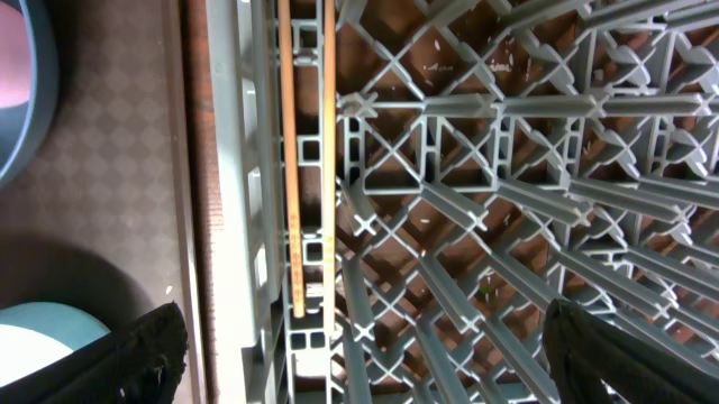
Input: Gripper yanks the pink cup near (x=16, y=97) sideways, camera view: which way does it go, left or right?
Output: right
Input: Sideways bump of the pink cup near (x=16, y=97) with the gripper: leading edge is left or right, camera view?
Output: left
